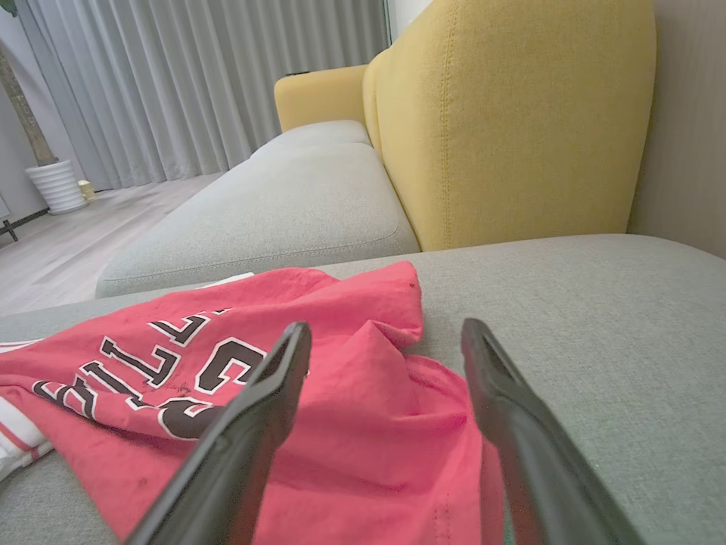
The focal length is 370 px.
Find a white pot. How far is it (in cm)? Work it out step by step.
Pixel: (52, 179)
Endpoints: (40, 194), (75, 179)
Size in the image = √((75 - 40)² + (194 - 179)²) = 38 px
True size ≈ 27.6 cm
Distance from the camera = focal length · true size / size in the image = 370 · 27.6 / 38 = 268.7 cm
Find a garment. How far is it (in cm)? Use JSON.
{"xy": [93, 379], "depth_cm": 24.5}
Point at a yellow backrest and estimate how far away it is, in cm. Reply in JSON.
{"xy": [510, 82], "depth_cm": 44.8}
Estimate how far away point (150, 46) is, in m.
3.053
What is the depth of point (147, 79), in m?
3.173
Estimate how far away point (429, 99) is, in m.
0.495
